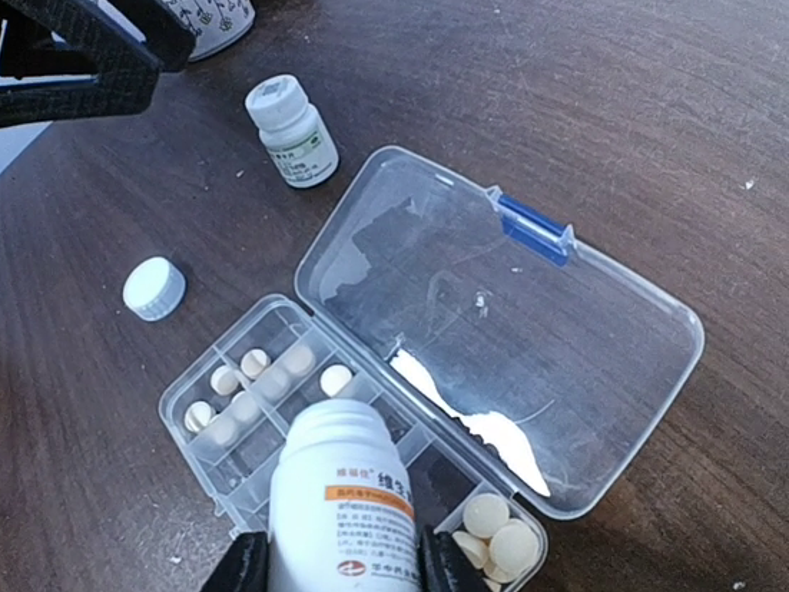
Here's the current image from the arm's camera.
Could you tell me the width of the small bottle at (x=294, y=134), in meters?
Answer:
It measures about 0.028 m.
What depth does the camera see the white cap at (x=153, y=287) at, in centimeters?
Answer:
Close to 21.4 cm.
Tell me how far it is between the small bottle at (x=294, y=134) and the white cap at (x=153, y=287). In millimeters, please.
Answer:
That's roughly 94 mm.
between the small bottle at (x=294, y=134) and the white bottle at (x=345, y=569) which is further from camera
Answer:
The small bottle is more distant.
